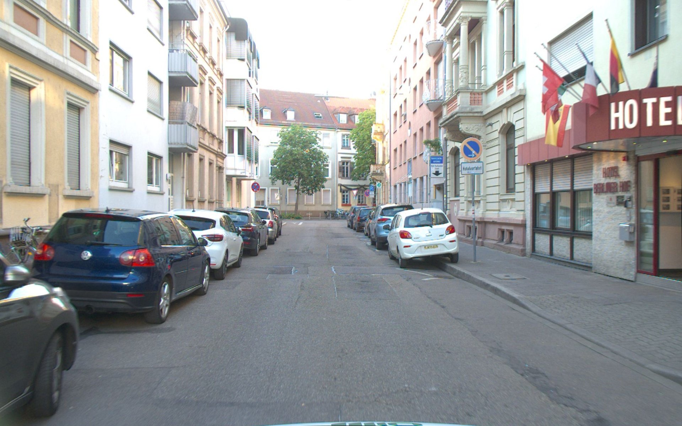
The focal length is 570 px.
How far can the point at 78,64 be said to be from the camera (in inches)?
550

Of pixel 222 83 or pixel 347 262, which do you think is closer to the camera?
pixel 347 262

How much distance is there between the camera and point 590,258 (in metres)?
13.1

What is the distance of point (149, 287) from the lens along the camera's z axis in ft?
24.2

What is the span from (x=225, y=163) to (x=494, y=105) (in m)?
20.4

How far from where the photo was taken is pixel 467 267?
1443 cm

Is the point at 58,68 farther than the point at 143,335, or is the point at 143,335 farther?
the point at 58,68

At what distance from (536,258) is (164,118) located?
47.2ft

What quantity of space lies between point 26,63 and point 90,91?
297 centimetres

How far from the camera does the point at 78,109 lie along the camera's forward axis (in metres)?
14.4

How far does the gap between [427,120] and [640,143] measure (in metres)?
21.4

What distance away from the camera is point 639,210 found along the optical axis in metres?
10.9

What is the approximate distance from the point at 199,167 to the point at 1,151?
1726 cm

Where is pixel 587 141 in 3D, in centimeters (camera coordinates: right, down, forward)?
(404, -109, 962)

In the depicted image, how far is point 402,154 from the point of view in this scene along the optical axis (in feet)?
140

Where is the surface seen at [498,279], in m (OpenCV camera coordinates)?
(3.11, 1.37, 11.75)

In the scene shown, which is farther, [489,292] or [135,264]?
[489,292]

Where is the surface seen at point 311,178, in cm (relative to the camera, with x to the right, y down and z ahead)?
(-435, -364, 7076)

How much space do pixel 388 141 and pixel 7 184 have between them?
41748 millimetres

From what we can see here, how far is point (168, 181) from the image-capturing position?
22.4 meters

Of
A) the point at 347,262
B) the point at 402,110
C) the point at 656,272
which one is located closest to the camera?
the point at 656,272

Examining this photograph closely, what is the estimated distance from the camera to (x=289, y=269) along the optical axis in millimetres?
14730

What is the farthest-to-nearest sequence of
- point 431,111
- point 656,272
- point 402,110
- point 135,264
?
point 402,110 → point 431,111 → point 656,272 → point 135,264
